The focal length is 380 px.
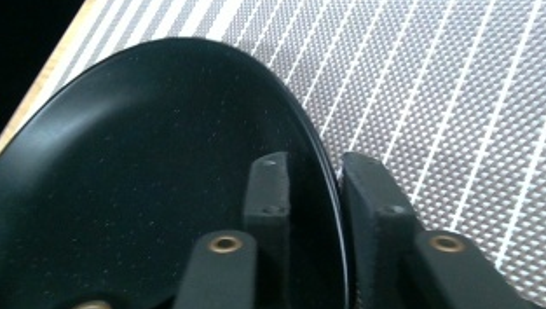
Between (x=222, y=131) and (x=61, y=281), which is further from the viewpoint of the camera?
(x=61, y=281)

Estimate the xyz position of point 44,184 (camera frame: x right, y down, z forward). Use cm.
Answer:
(-11.9, 1.6, 19.9)

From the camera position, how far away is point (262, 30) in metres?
0.17

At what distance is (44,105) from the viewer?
20.2 centimetres

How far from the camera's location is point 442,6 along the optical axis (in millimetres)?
126

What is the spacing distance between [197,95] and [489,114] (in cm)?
11.4

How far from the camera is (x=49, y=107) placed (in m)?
0.20

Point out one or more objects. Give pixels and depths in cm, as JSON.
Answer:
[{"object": "plate", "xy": [131, 180], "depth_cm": 17.5}]

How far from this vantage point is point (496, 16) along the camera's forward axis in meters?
0.12

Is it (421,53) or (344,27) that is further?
(344,27)

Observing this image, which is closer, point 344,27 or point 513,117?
point 513,117

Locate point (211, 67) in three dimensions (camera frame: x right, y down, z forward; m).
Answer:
(-0.026, -0.037, 0.161)

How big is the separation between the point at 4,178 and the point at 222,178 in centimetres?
13.4

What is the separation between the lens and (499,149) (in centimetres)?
10.0

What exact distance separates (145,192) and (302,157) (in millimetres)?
92

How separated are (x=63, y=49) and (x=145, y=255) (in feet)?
0.65

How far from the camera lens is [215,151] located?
0.496ft

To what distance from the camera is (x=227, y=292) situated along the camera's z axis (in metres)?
0.06
